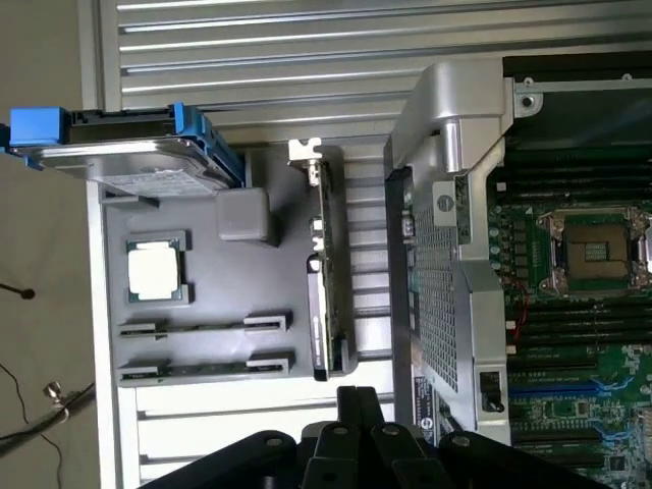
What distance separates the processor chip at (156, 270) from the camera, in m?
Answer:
The camera is 0.348 meters from the processor chip at (156, 270).
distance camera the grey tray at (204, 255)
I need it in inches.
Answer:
The depth is 14.2 inches.
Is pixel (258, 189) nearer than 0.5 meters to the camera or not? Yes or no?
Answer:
yes
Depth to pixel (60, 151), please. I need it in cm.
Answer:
Pixel (60, 151) sits about 22.0 centimeters away.
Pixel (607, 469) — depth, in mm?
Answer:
Its depth is about 341 millimeters.
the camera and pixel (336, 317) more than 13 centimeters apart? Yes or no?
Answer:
yes
